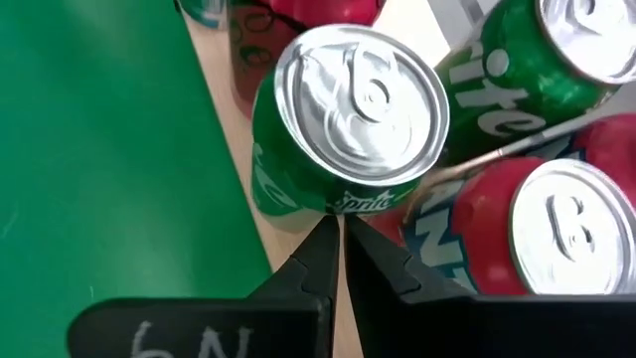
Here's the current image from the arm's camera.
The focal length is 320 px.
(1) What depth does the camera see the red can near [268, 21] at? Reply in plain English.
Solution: 119 mm or so.
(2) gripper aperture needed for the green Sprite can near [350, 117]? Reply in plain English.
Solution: roughly 64 mm
